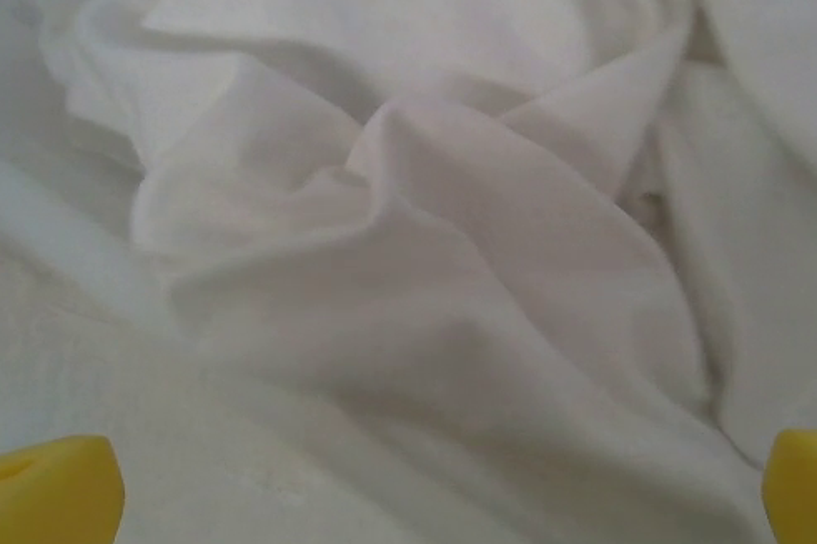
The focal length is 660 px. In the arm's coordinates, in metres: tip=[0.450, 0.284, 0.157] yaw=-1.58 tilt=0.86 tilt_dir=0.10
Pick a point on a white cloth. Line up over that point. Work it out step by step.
White cloth: pixel (388, 52)
Where the gripper would land: (495, 483)
Error right in the picture: about -0.015 m
Error up in the picture: about 0.093 m
Picture right, in the arm's axes = (cos(yaw), sin(yaw)) = (cos(-1.58), sin(-1.58)) = (-0.009, -1.000)
Picture up, in the arm's axes = (-sin(yaw), cos(yaw)) = (1.000, -0.009)
Move = error right * picture right + error up * picture up = -0.015 * (-0.009, -1.000) + 0.093 * (1.000, -0.009) = (0.093, 0.014) m
Target = tip + move = (0.450, 0.284) + (0.093, 0.014) = (0.543, 0.298) m
Length of the move = sqrt(0.093^2 + 0.014^2) = 0.094 m
Lined up already (within 0.02 m)? 0.094 >= 0.02, so no
